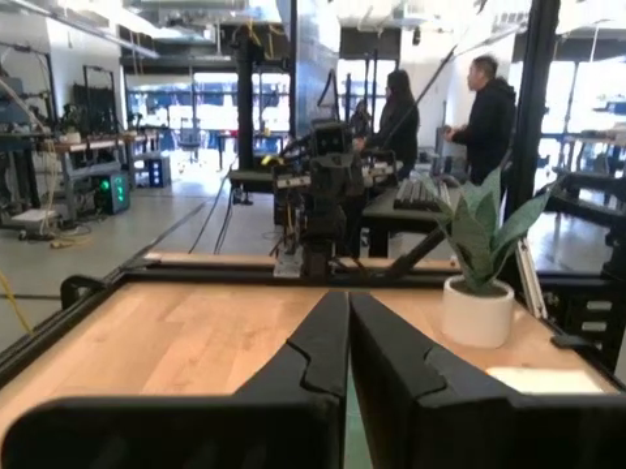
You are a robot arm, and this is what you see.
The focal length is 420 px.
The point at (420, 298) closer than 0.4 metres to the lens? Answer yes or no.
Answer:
no
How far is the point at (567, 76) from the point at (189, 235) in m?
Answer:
approx. 4.25 metres
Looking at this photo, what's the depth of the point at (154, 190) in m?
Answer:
approx. 5.41 metres
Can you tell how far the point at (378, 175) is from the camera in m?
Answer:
approx. 0.66 metres
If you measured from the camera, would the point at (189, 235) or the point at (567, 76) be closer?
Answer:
the point at (189, 235)
